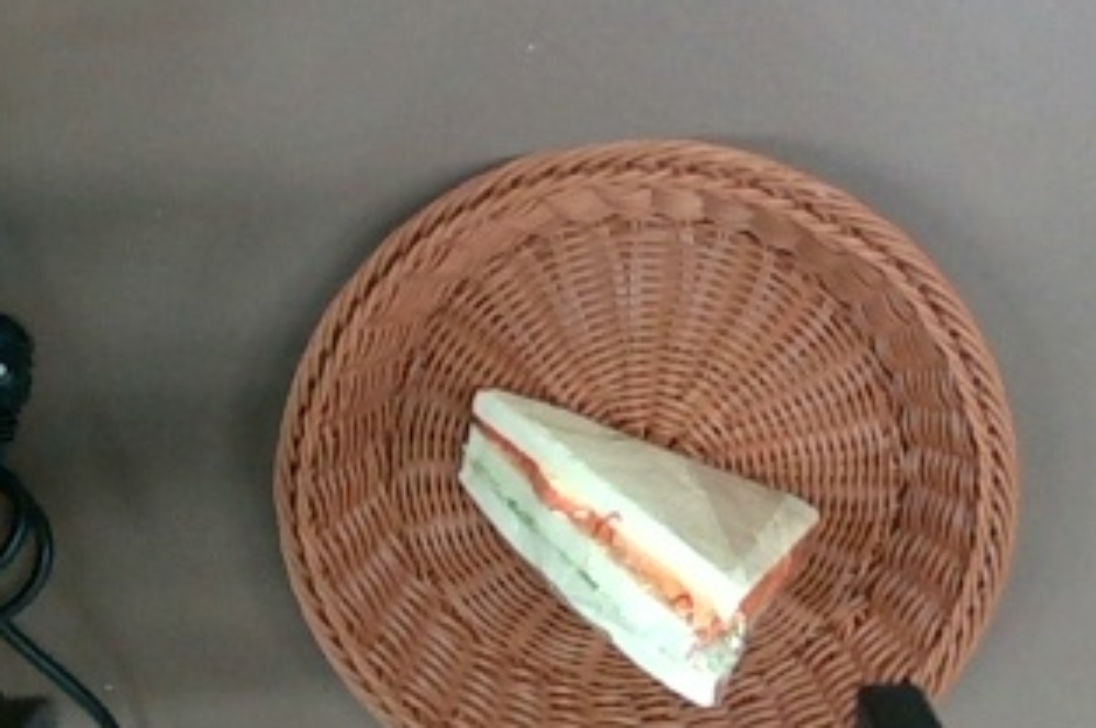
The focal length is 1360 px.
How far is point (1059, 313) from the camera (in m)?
0.572
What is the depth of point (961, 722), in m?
0.618
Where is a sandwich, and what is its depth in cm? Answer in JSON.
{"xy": [632, 533], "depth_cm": 49.3}
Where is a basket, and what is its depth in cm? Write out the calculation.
Position in the image: (887, 355)
Edge pixels: (274, 483), (1017, 483)
Span in the image = 1017 - 274 = 743 px
Real span: about 29.1 cm
Distance = focal length * real span / span in the image = 1360 * 29.1 / 743 = 53.3 cm
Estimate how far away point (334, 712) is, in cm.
62.0
